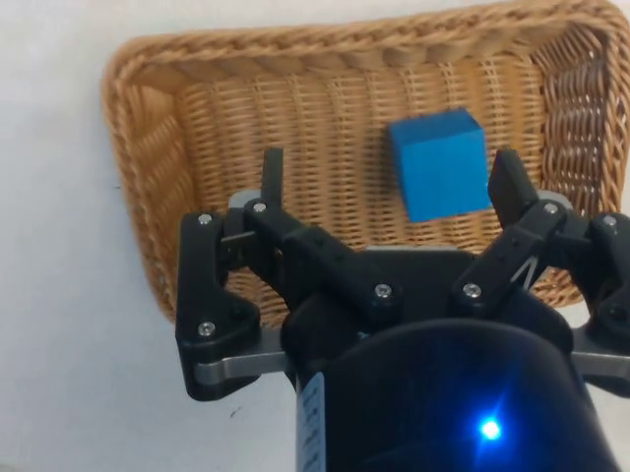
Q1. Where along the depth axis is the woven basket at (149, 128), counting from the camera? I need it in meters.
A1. Approximately 0.357 m.

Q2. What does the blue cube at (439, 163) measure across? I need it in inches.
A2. I'd estimate 2.0 in.

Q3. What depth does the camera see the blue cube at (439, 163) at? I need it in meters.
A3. Around 0.352 m.

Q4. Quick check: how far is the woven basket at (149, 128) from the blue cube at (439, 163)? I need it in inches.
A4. Close to 6.8 in.

